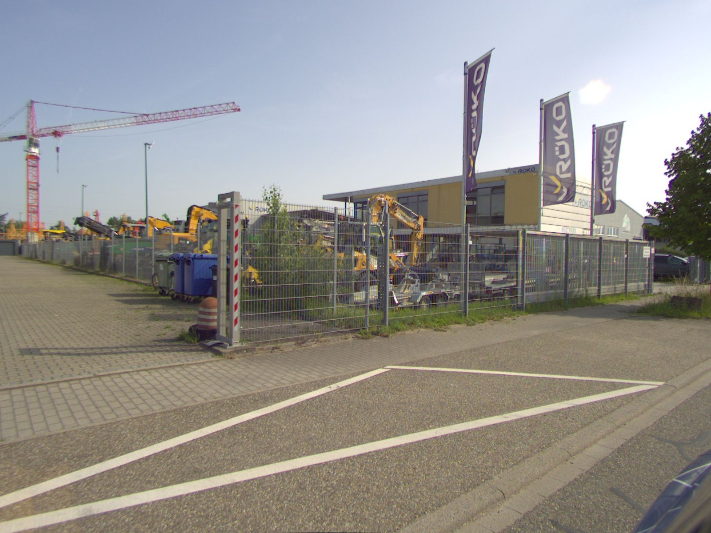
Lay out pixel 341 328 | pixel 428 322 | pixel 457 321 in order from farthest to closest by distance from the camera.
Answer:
pixel 457 321
pixel 428 322
pixel 341 328

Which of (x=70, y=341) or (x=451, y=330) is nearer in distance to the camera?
(x=70, y=341)

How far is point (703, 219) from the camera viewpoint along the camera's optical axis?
1292 cm

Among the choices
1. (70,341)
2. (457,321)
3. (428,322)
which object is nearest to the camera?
(70,341)

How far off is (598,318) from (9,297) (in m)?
15.5

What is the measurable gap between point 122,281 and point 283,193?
40.2ft

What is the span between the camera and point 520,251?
1127 cm

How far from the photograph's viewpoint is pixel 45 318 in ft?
27.9

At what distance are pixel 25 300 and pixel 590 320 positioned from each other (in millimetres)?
14032

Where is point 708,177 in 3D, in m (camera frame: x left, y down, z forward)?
(-9.88, -2.40, 12.92)

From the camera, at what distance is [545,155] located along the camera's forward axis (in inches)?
534

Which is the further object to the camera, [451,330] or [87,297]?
[87,297]

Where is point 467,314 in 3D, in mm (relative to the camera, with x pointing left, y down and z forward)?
(-2435, 1007, 9835)

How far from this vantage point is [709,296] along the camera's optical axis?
12.7 m

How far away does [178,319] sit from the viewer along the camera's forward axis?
885 cm

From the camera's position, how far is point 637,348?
7.52m

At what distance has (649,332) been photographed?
8.97 meters

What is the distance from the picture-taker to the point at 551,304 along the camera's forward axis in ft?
40.8

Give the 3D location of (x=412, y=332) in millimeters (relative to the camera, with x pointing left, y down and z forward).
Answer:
(-1007, 1133, 8014)

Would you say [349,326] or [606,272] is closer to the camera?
[349,326]

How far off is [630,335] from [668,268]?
2404 cm

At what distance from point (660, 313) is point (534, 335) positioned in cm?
589

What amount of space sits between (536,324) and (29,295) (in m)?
13.9
